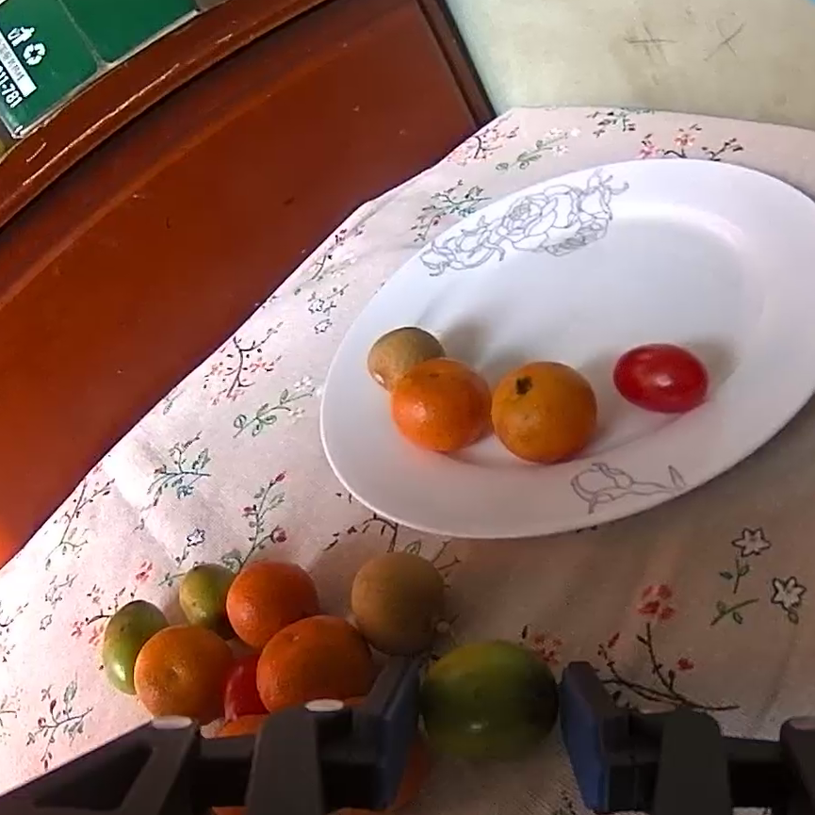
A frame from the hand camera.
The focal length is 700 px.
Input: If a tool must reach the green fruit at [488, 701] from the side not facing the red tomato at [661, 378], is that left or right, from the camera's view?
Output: left
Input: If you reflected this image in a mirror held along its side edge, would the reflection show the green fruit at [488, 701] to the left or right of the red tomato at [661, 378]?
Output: right
